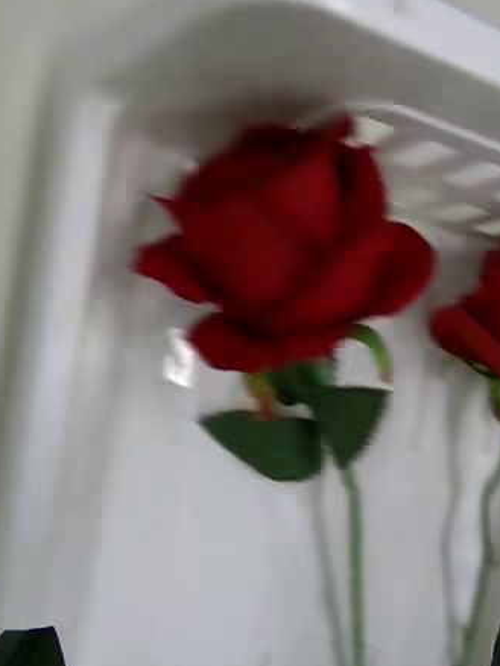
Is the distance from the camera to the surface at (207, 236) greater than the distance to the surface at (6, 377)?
no
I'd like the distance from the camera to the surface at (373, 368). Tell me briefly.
Depth: 27.7 cm.
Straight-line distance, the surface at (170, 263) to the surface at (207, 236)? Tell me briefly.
About 2.1 cm apart.
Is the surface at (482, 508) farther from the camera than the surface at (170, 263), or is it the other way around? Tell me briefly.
It would be the surface at (482, 508).
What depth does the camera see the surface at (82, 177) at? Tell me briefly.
Around 19.6 cm.
